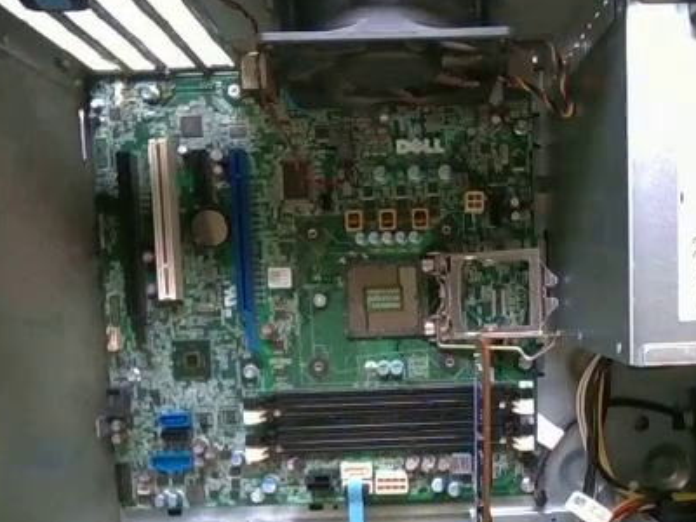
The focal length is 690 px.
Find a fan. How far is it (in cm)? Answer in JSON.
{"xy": [378, 35], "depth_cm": 23.8}
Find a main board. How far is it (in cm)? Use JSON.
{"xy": [277, 239], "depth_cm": 38.4}
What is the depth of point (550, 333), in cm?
36.8
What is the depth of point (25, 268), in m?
0.31
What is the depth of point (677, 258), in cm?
25.0
